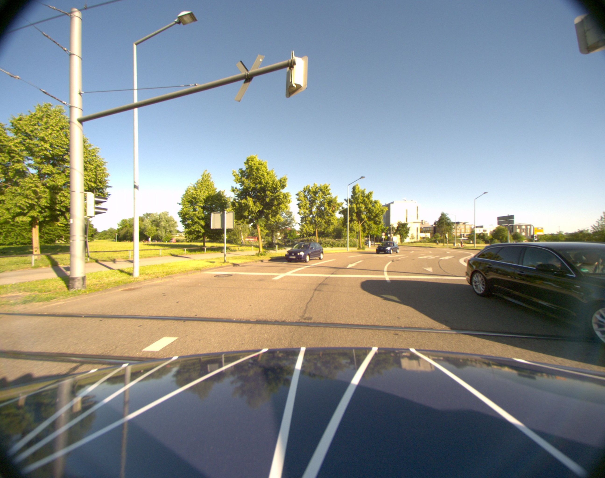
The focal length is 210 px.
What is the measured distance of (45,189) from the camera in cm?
1361

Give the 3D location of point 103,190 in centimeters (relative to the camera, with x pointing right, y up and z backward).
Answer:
(-1440, 368, -1532)

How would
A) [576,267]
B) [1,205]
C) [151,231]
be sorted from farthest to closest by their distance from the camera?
1. [151,231]
2. [1,205]
3. [576,267]

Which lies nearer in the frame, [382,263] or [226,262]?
[226,262]

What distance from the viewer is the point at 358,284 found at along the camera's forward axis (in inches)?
336

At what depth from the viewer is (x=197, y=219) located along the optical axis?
2152 centimetres

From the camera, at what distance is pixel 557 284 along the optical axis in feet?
12.5

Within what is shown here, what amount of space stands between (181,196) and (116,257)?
32.4ft

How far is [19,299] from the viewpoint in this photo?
6.34 m

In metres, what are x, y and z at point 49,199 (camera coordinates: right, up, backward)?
(-14.85, 2.42, -12.42)

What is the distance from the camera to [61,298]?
6338 millimetres

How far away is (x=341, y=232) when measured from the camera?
5168 centimetres

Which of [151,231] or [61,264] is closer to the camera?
[61,264]

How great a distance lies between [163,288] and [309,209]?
2102 centimetres

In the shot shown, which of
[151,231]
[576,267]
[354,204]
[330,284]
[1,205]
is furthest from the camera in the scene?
[151,231]

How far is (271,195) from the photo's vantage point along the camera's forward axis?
1779 cm

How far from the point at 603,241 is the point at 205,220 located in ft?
237

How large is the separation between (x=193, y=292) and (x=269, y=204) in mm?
12642

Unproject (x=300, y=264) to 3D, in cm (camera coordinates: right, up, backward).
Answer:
(-22, -160, -1494)

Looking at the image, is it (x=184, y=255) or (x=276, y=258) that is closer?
(x=276, y=258)

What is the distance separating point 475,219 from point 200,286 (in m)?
49.5

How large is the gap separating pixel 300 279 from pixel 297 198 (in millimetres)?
20635

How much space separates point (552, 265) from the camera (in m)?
4.65
